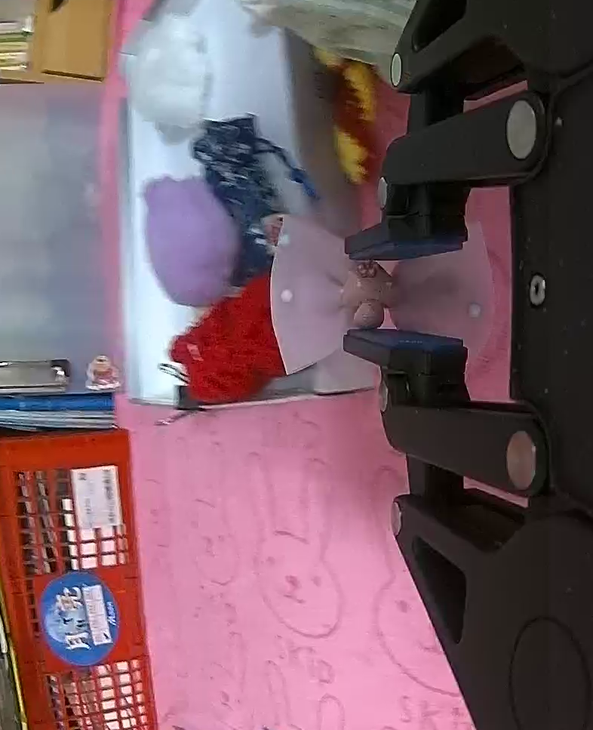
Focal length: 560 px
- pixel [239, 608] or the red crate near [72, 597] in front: Pixel [239, 608]
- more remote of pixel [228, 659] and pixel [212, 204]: Pixel [228, 659]
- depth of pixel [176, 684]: 17.9 inches
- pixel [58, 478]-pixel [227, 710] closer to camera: Pixel [227, 710]
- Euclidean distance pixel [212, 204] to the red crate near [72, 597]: 16.3 inches
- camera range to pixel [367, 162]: 9.2 inches
